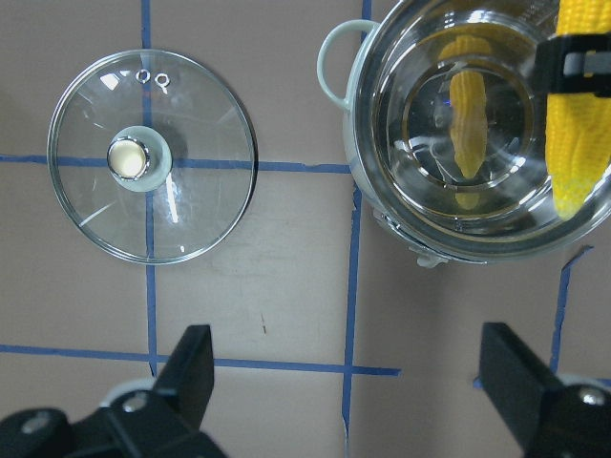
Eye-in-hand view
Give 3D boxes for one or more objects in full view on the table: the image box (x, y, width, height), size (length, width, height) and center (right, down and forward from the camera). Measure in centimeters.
1. glass pot lid: [48, 50, 209, 214], [23.4, 23.1, 6.7], [-17.7, -7.3, 47.8] cm

